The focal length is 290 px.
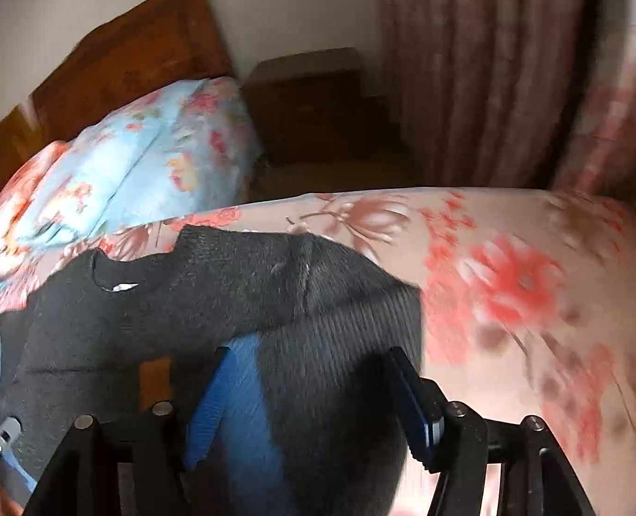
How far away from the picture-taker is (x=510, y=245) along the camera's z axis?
15.6cm

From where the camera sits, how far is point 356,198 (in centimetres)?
20.2

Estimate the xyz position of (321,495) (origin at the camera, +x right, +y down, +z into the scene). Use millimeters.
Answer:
(3, 96, 85)

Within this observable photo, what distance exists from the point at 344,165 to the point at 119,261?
1128 millimetres

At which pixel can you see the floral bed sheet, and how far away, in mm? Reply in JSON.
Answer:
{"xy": [519, 287], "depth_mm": 135}

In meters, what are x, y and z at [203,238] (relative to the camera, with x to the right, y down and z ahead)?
(-0.078, -0.014, 0.184)

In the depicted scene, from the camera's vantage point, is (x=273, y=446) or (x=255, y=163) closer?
(x=273, y=446)

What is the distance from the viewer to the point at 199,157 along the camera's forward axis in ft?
2.689

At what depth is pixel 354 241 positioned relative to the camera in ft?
0.586

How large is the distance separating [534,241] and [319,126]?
3.750 ft

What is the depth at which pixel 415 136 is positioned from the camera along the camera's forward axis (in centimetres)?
84.7

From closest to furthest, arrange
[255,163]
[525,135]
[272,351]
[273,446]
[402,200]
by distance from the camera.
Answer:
[273,446]
[272,351]
[402,200]
[525,135]
[255,163]

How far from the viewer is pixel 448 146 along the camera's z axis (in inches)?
22.87

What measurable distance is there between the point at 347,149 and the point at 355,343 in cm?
123.9

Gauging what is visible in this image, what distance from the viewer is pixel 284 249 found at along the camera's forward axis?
165 millimetres

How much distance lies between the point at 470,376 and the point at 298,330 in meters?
0.089

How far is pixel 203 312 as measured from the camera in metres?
0.153

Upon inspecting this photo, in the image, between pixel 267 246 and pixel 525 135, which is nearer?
pixel 267 246
